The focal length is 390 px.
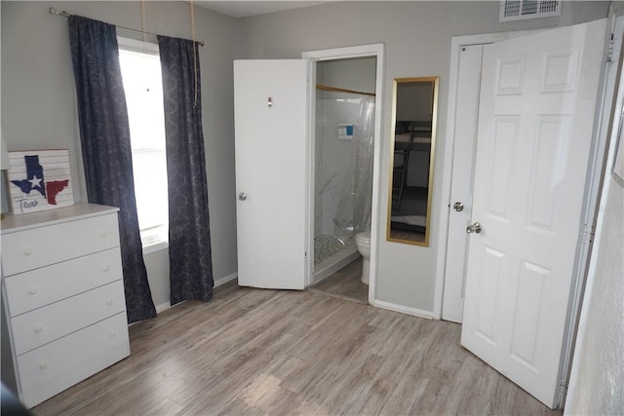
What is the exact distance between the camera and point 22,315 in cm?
202

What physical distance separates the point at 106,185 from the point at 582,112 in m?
2.81

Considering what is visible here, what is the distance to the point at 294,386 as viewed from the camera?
2.32 metres

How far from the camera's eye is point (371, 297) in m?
3.41

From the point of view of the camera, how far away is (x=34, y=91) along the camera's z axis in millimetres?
2326

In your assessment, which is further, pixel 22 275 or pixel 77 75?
pixel 77 75

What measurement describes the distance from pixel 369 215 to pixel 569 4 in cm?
270

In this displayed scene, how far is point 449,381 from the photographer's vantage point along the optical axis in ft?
7.76

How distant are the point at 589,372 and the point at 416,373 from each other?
1.85m

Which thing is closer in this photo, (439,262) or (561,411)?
(561,411)

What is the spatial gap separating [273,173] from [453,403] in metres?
2.24

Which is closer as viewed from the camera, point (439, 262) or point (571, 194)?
point (571, 194)

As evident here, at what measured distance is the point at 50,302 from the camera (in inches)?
83.8

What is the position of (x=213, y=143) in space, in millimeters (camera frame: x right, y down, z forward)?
(-903, -587, 3592)

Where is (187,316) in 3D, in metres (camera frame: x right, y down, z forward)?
(-1.00, 0.87, 3.18)

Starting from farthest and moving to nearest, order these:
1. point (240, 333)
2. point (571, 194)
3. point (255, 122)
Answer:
point (255, 122) → point (240, 333) → point (571, 194)

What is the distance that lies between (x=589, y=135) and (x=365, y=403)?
5.85ft

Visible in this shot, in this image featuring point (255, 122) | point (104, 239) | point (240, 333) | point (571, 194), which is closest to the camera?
point (571, 194)

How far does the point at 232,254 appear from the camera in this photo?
396cm

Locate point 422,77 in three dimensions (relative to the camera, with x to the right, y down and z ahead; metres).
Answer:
(0.82, -0.97, 2.93)

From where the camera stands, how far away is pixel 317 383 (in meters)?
2.35

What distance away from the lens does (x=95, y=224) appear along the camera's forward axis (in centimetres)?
230

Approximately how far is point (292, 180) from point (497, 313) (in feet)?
6.33
